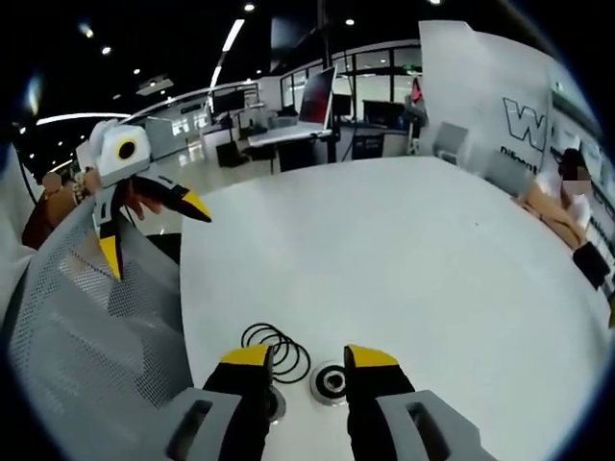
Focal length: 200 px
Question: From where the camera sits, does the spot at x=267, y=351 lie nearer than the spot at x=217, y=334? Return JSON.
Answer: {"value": true}

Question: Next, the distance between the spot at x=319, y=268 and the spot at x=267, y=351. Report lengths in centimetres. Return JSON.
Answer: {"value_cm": 18.4}

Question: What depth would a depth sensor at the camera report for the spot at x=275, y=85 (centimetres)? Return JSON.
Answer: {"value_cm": 409.3}

